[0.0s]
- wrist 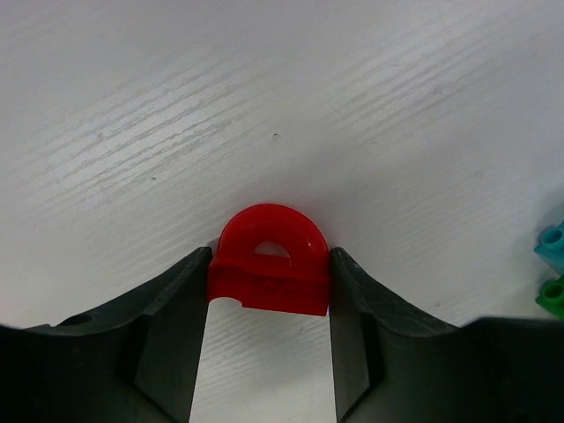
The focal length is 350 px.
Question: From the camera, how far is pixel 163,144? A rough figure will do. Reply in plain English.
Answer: Roughly 137 mm from the viewpoint.

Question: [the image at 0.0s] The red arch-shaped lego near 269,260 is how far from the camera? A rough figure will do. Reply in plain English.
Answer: Roughly 139 mm.

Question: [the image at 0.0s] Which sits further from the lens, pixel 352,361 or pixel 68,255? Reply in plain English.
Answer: Pixel 68,255, by depth.

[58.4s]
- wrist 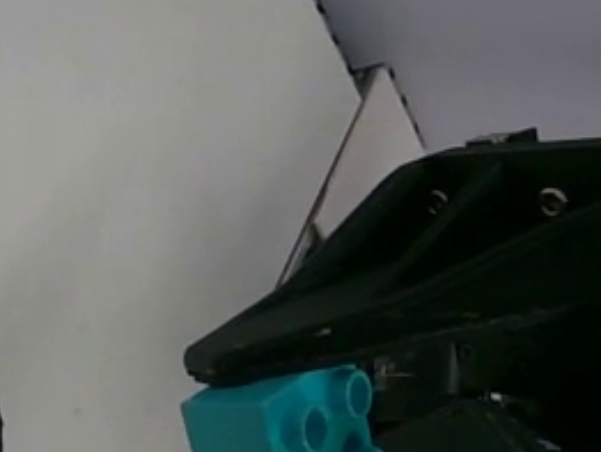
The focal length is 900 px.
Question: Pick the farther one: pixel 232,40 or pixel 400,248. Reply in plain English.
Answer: Probably pixel 232,40.

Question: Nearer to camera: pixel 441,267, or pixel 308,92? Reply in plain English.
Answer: Going with pixel 441,267.

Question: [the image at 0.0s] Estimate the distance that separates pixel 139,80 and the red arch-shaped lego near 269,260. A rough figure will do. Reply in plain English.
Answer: Looks like 86 mm.

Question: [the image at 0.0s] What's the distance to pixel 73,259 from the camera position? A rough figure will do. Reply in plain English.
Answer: It's 150 mm away.

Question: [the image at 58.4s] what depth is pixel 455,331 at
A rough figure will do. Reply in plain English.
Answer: Roughly 163 mm.

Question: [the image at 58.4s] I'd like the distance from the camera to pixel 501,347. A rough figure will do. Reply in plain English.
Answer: About 212 mm from the camera.

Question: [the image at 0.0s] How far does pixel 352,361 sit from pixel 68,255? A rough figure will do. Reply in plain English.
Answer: I'd say 128 mm.

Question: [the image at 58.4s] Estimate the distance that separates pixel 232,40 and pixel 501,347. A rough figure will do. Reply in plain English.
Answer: It's about 413 mm.

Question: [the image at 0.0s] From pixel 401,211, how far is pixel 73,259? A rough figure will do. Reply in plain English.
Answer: My estimate is 143 mm.

